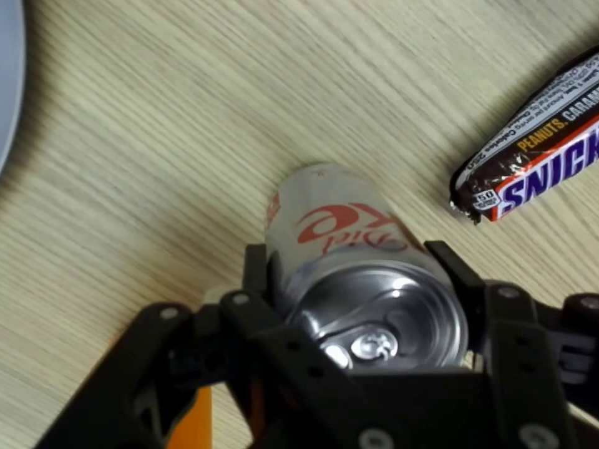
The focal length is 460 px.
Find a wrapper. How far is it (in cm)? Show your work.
Pixel: (563, 137)
Edge pixels: (540, 88), (596, 159)
Apparent size = √((596 − 540)² + (159 − 88)²) = 90 px
Real size ≈ 3.8 cm
Depth = focal length × real size / apparent size = 460 × 3.8 / 90 = 19.4 cm
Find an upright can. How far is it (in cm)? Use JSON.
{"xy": [333, 218], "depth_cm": 15.1}
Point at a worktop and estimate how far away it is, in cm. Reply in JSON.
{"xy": [139, 125], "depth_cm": 21.1}
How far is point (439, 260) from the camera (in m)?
0.151
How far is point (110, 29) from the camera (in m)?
0.196
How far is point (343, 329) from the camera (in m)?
0.130
